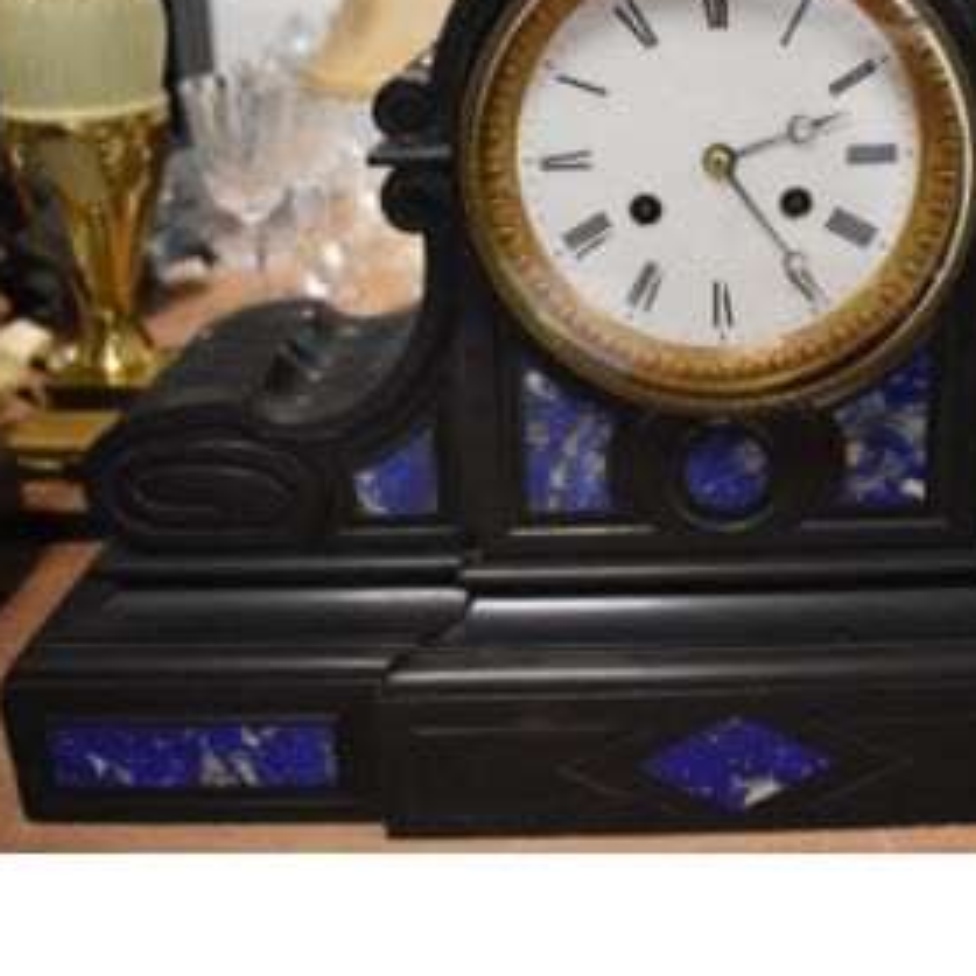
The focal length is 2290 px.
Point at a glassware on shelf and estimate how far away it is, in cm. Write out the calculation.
Pixel: (246, 145)
Endpoints: (236, 75), (267, 281)
Size in the image = √((267 - 236)² + (281 - 75)²) = 208 px
Real size ≈ 12.1 cm
Distance = focal length · real size / size in the image = 2290 · 12.1 / 208 = 133.2 cm
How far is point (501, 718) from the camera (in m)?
0.958
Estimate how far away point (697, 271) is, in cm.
95.5
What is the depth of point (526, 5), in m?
0.922
